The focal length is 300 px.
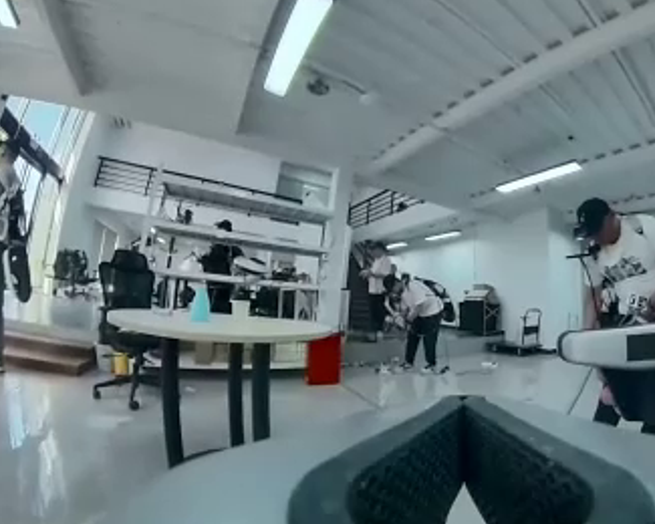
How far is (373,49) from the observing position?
2.145m

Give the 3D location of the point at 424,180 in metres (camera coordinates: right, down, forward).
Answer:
(1.407, -1.261, 4.392)

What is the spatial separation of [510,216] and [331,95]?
151.25 inches

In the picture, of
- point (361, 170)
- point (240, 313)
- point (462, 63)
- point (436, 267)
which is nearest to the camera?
point (240, 313)

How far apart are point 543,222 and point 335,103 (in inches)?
150.18

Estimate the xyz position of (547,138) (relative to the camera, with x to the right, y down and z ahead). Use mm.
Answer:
(2262, -1400, 2538)

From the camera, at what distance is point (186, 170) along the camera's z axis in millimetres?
7060

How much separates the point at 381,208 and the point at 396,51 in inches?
165.95

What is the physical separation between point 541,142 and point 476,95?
1114mm

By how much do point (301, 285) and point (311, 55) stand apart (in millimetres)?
2305

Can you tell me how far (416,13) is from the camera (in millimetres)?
1691

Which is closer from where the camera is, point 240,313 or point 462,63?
point 240,313

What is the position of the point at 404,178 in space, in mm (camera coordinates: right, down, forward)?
(1081, -1257, 4371)

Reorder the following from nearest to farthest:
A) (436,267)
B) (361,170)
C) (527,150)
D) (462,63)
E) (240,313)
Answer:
(240,313)
(462,63)
(527,150)
(361,170)
(436,267)

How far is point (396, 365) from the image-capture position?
12.528 ft

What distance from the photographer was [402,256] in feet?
23.403

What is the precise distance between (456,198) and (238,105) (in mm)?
3437

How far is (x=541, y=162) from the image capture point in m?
3.033

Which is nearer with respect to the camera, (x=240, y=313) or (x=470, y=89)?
(x=240, y=313)

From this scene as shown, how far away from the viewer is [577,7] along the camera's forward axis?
3.651ft

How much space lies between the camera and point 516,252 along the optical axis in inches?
180.67

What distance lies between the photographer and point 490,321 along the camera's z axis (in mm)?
4902

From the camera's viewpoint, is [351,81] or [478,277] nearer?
[351,81]
